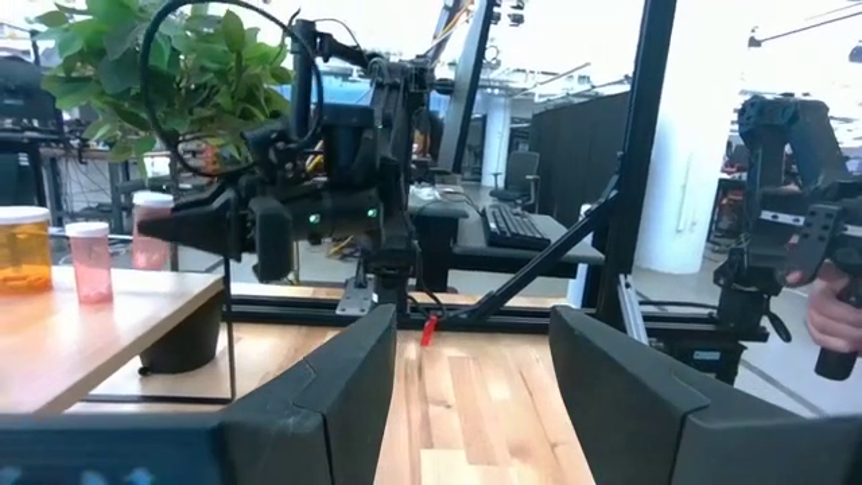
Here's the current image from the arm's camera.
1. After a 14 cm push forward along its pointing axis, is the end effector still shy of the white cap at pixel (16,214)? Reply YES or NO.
YES
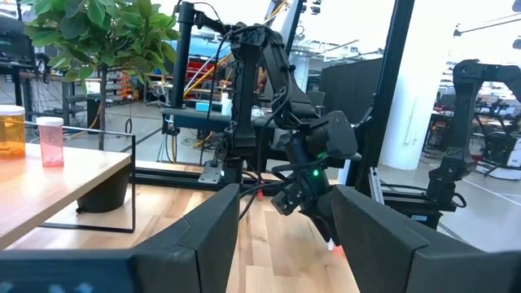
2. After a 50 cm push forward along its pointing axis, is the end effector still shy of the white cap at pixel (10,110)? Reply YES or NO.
NO
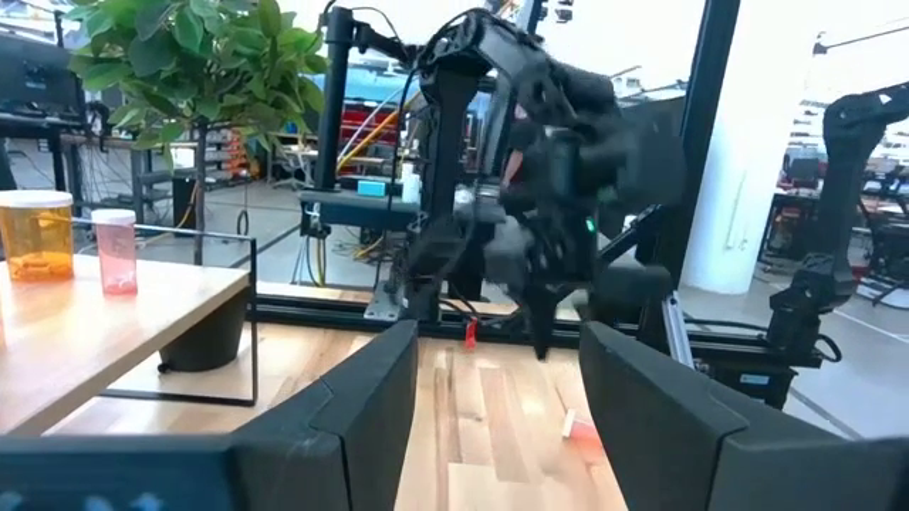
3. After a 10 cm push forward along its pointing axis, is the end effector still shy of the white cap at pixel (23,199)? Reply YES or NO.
YES
